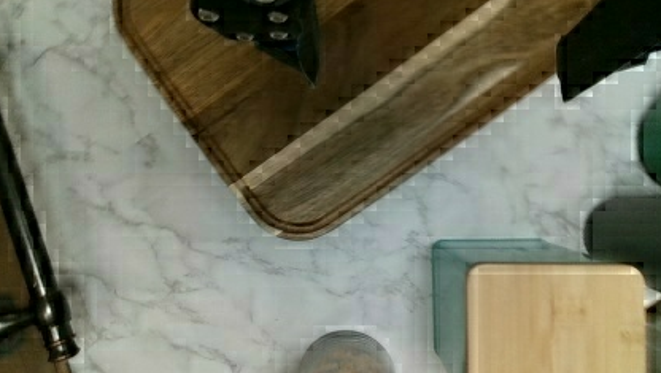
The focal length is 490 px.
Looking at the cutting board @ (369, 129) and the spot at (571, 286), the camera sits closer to the spot at (571, 286).
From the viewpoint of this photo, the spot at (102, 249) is 48 centimeters away.
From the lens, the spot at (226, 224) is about 48 centimeters away.
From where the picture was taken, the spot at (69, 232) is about 48 centimeters away.
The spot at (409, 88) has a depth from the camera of 45 centimeters.
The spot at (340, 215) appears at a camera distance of 46 centimeters.
